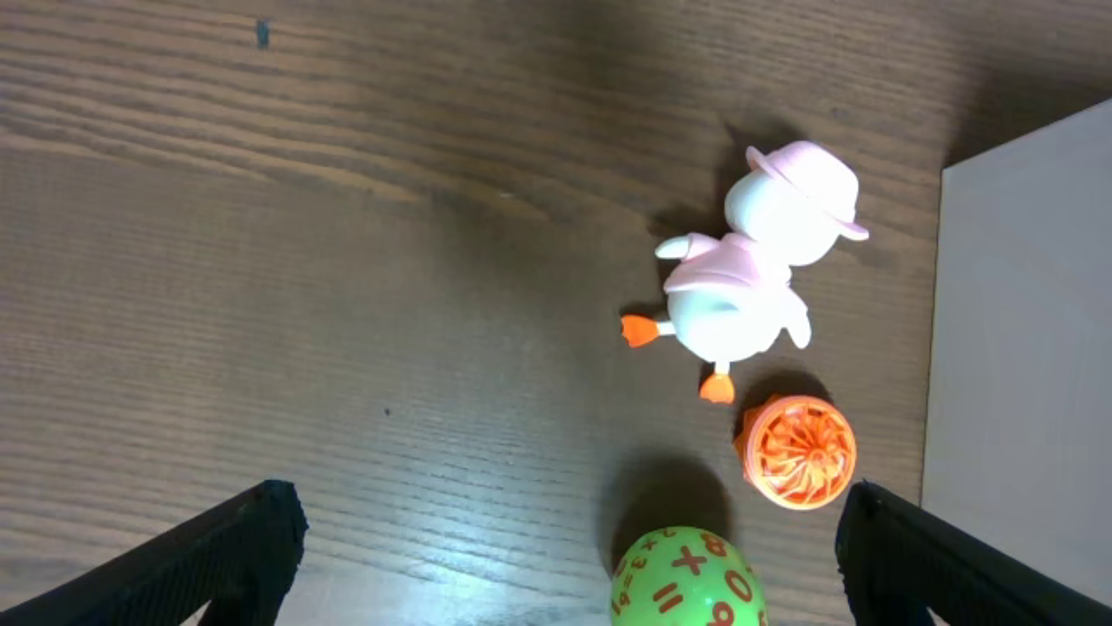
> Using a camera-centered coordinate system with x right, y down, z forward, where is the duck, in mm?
(80, -15, 238)
